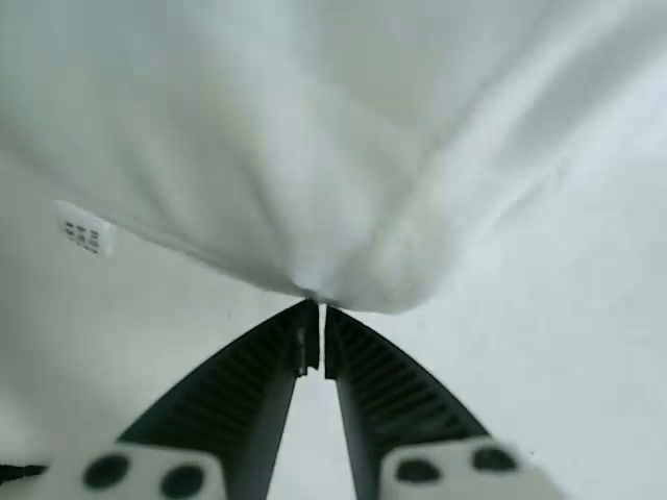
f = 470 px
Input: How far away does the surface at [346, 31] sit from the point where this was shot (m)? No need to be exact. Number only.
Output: 0.10
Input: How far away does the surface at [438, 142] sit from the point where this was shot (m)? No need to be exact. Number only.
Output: 0.11
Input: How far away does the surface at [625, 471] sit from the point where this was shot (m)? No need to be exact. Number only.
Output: 0.17
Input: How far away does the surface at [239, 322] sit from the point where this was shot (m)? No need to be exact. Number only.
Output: 0.15
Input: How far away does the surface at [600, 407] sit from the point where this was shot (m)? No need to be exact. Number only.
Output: 0.15
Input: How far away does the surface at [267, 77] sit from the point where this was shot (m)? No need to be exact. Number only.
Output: 0.11
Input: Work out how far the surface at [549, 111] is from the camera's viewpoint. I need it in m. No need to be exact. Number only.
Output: 0.11
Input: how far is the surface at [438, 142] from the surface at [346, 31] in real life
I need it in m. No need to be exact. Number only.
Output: 0.03
